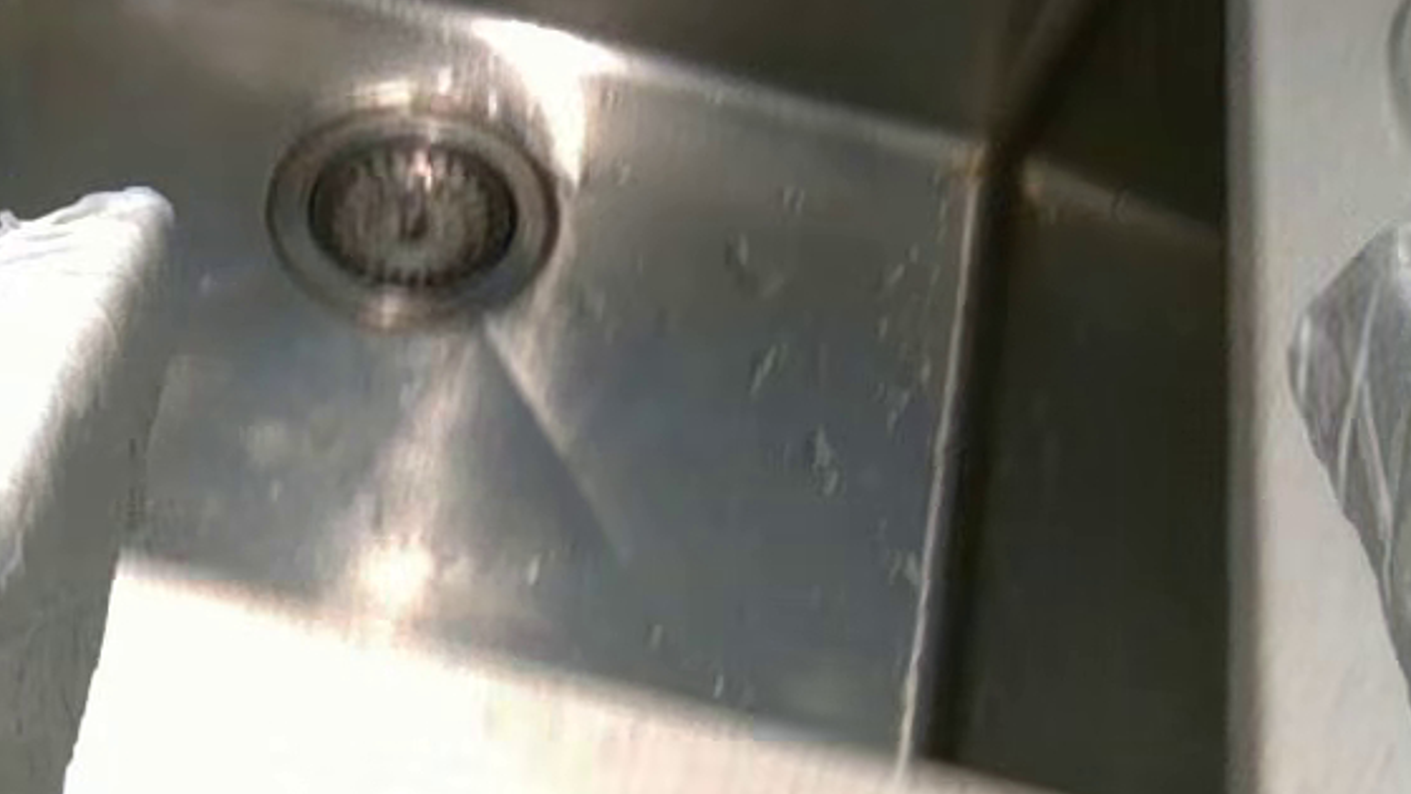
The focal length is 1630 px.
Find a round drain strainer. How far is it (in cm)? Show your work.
Location: (406, 197)
Opposite edges: (270, 219), (553, 219)
Apparent size = 553 - 270 = 283 px
Real size ≈ 11.4 cm
Depth = focal length × real size / apparent size = 1630 × 11.4 / 283 = 65.7 cm
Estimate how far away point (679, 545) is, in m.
0.587
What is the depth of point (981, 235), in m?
0.689
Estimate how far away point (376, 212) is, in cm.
66.1
